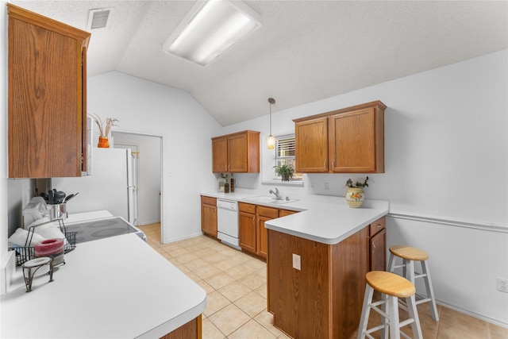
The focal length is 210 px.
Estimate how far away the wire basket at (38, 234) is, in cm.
107.0
